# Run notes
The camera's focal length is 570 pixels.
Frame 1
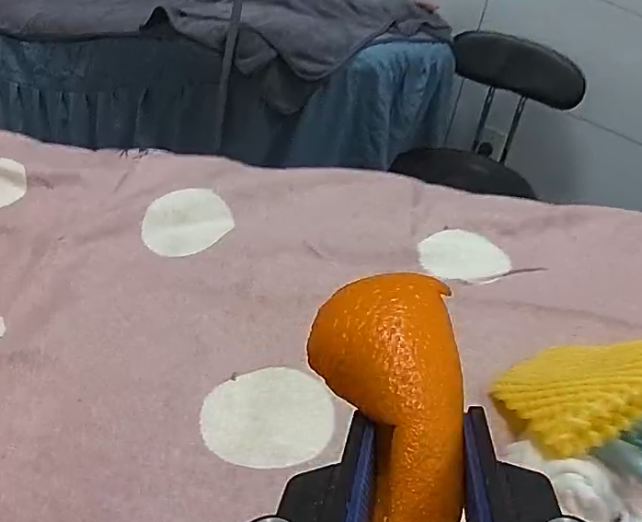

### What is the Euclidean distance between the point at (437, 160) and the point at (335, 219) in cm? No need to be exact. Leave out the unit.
81

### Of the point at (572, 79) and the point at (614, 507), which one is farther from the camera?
point at (572, 79)

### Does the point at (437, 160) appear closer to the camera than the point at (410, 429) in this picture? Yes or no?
No.

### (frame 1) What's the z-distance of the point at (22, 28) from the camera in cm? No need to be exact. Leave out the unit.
108

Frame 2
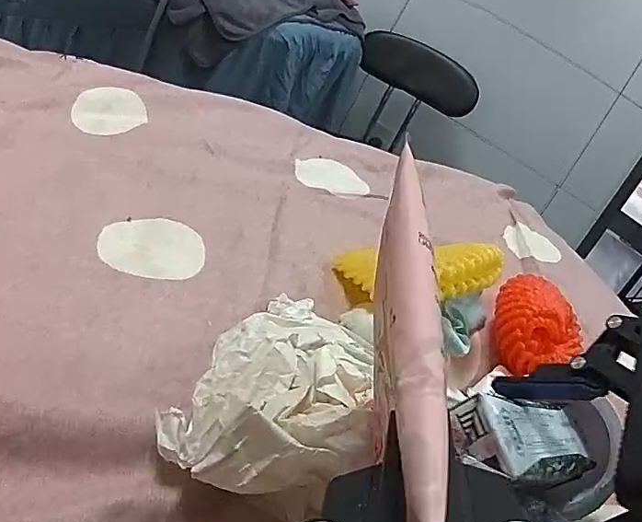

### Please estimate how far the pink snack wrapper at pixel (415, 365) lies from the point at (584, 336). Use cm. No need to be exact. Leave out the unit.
38

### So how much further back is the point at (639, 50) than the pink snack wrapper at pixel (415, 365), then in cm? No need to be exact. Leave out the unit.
107

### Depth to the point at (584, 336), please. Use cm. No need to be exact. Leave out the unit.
42

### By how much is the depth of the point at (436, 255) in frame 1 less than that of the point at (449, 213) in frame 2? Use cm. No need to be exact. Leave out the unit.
10

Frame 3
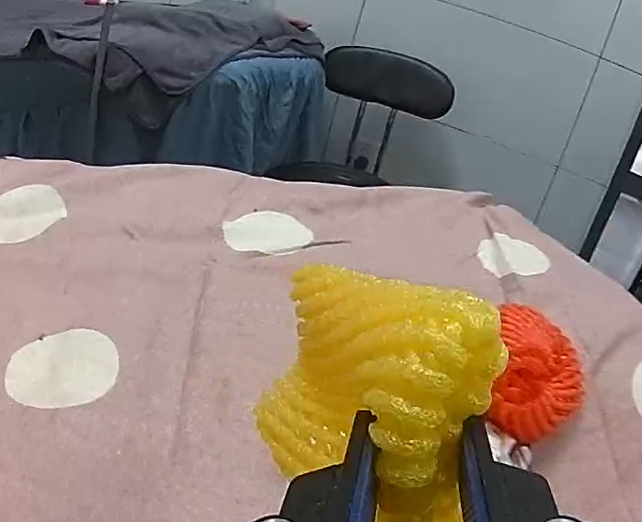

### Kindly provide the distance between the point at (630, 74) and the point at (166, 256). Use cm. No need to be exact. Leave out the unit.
120

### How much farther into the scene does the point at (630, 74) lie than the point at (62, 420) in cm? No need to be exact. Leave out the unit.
88

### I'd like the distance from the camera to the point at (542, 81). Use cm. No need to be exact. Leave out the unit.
124

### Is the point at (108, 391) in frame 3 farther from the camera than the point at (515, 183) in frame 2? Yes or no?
No.

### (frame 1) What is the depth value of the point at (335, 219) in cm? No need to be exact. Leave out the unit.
43

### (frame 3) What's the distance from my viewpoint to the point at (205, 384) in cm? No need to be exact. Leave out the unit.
30

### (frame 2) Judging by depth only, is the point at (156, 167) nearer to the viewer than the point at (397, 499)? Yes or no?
No.

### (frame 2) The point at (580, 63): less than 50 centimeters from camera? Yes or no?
No.

